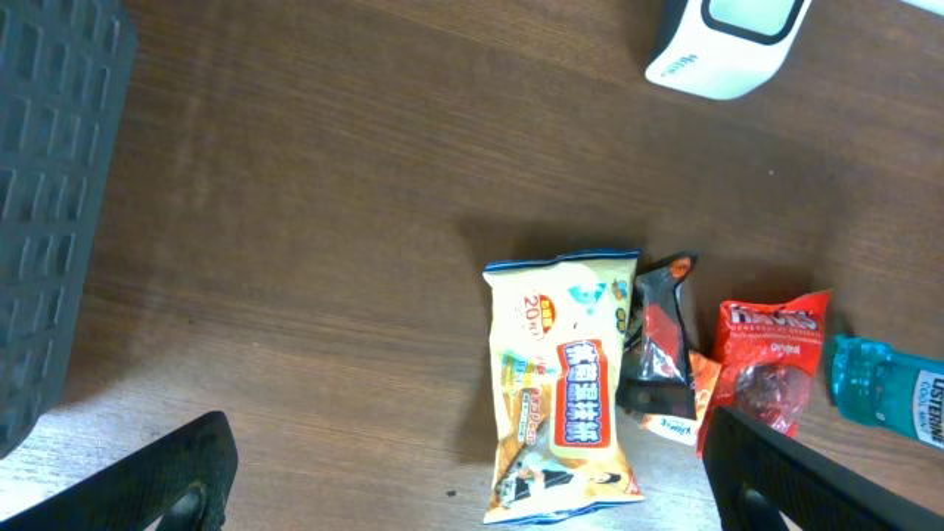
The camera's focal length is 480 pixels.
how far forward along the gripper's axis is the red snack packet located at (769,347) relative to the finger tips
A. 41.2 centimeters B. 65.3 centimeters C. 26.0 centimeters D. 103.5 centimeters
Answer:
C
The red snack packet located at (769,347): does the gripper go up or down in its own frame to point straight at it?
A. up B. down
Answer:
B
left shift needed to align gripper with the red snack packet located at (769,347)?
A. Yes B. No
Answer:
B
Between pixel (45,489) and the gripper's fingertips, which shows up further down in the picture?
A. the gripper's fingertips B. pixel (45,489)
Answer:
B
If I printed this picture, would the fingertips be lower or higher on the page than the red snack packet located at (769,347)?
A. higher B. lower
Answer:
B
